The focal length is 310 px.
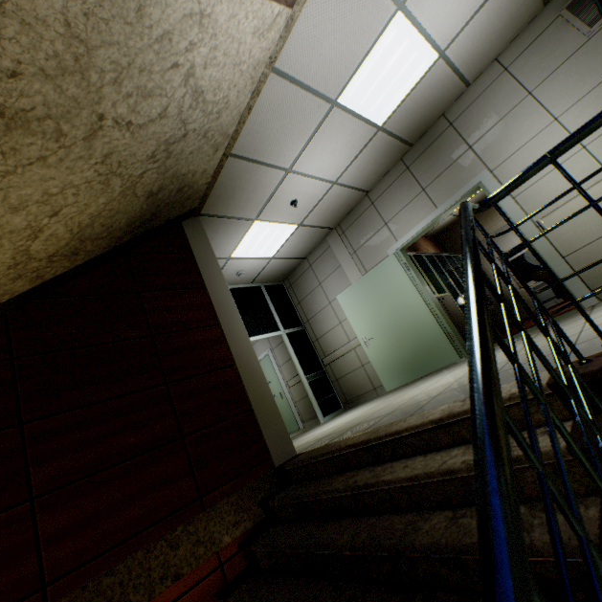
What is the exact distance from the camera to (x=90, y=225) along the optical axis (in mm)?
2433

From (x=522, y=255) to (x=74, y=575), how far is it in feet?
33.5

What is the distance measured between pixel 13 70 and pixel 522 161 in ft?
16.4

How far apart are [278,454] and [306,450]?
0.97ft

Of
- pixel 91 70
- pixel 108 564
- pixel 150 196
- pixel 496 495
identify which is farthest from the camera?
pixel 150 196

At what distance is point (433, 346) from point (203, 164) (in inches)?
166

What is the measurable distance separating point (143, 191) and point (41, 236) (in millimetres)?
889

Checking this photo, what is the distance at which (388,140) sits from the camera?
4.60 metres

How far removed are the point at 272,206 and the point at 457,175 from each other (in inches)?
111

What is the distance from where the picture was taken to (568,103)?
3651 mm

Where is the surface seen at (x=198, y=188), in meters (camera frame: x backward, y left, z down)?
(-3.59, 1.20, -1.32)

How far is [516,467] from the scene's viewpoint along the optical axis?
129cm

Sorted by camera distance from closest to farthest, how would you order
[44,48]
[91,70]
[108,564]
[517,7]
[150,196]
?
[44,48] < [91,70] < [108,564] < [150,196] < [517,7]

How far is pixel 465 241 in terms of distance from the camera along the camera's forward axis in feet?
4.27

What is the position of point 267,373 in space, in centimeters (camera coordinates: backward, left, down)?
(-837, 92, 199)

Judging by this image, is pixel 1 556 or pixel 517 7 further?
pixel 517 7

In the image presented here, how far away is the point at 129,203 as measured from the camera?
8.72 feet

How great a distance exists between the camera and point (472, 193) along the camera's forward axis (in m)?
4.55

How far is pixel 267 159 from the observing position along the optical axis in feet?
12.8

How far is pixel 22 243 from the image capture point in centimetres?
199

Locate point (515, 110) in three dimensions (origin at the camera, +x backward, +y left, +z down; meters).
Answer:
(-4.02, -2.79, -2.48)

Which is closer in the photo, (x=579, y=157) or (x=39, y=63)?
(x=39, y=63)

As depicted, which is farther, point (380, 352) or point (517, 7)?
point (380, 352)
